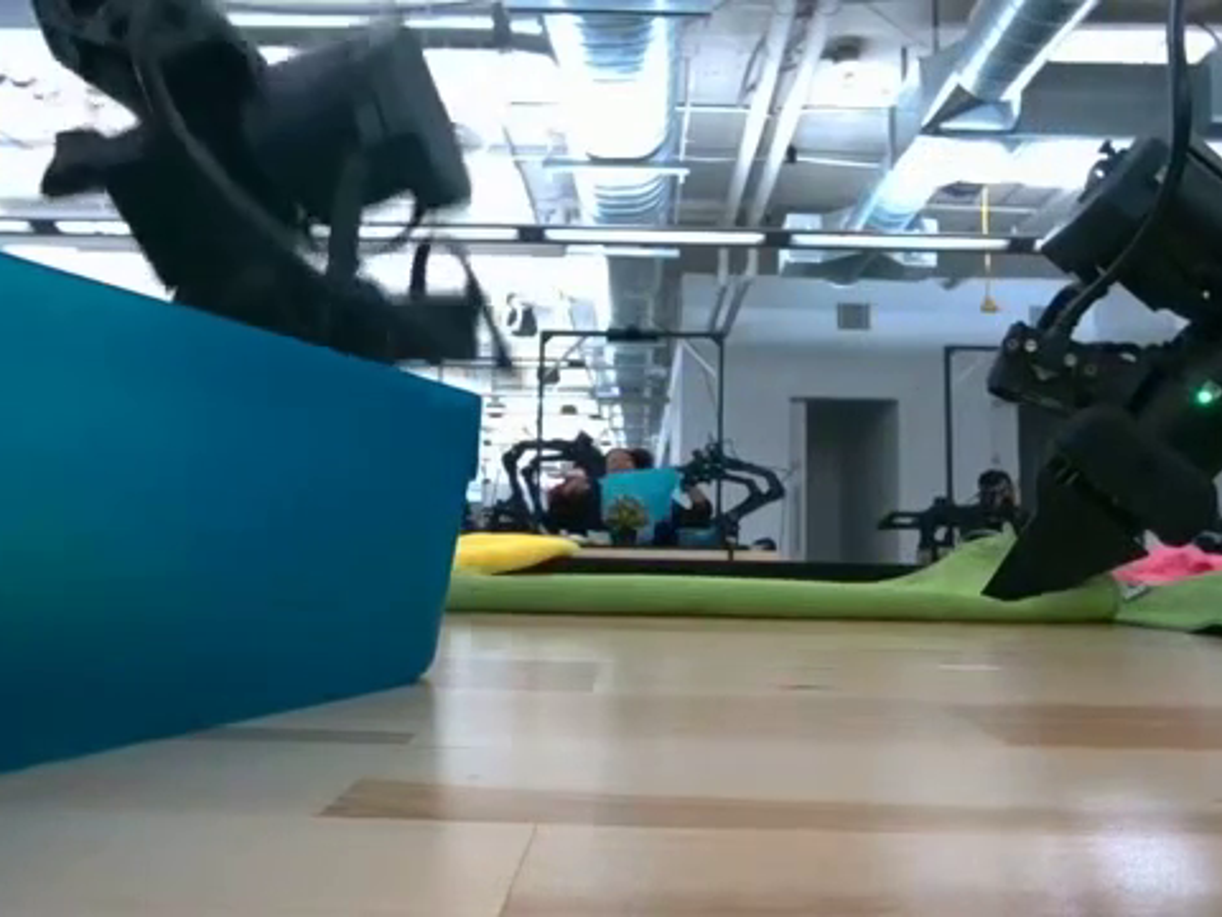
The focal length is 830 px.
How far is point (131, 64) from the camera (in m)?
0.31
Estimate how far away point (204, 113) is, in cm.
34.2
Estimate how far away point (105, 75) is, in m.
0.32
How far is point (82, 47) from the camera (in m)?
0.32
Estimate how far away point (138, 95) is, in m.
0.32
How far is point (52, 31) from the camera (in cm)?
31.6
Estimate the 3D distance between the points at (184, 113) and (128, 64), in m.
0.03
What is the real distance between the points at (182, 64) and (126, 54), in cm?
1.9
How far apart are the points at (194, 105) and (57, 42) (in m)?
0.05
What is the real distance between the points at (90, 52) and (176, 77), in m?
0.03
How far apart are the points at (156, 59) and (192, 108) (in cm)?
2.6
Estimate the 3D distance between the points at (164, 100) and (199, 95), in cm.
1.3
